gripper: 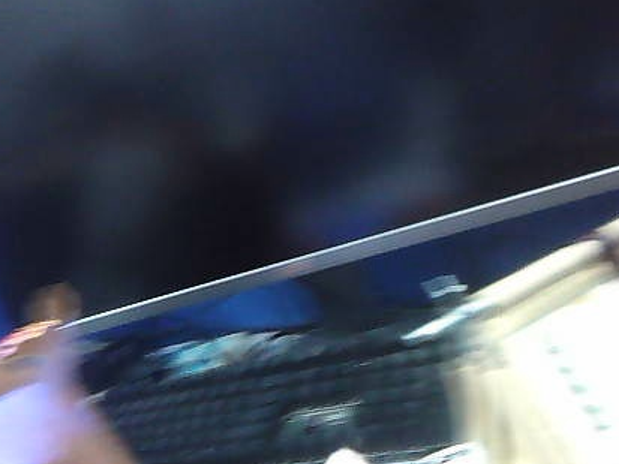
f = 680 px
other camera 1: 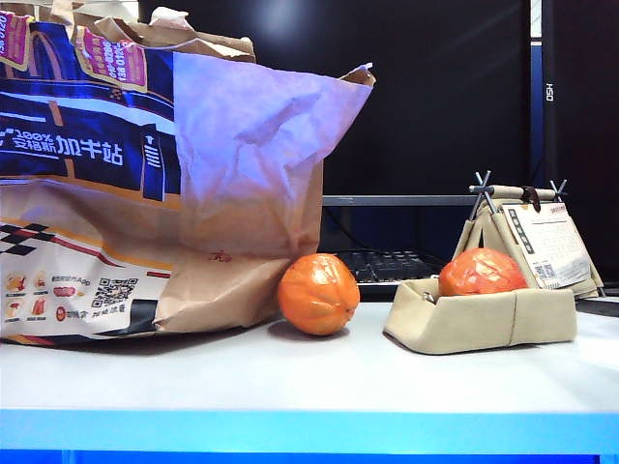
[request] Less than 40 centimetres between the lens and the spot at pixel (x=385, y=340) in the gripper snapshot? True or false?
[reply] false
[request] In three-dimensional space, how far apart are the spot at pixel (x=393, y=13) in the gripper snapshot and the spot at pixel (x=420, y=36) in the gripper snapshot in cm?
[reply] 2.7
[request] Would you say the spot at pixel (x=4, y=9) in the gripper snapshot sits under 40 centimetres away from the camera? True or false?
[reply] false
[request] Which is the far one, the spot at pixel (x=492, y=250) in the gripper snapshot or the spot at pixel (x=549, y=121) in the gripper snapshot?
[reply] spot at pixel (x=492, y=250) in the gripper snapshot
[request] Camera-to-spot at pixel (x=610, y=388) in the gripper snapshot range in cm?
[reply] 37.8
